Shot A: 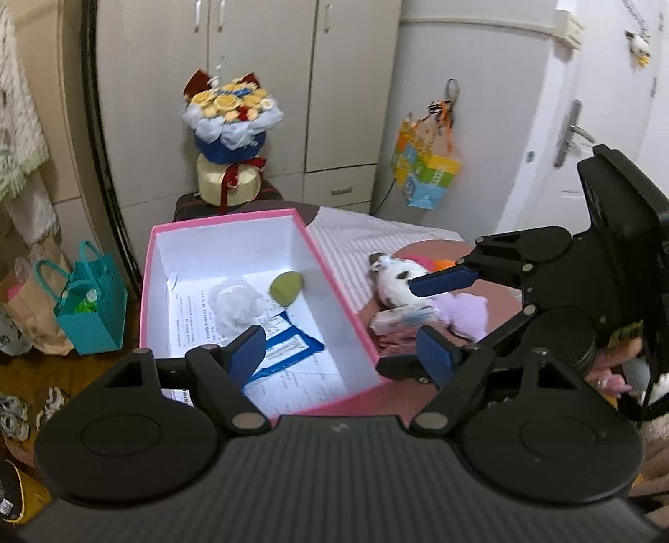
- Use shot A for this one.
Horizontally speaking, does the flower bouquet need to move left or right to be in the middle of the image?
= right
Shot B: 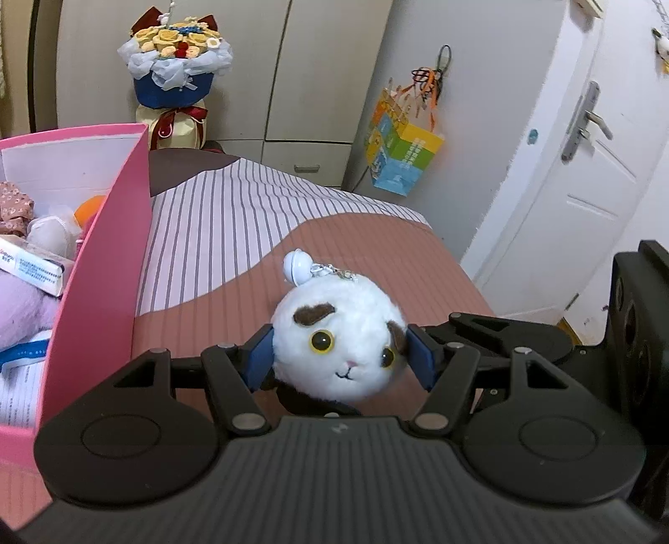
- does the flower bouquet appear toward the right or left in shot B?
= left
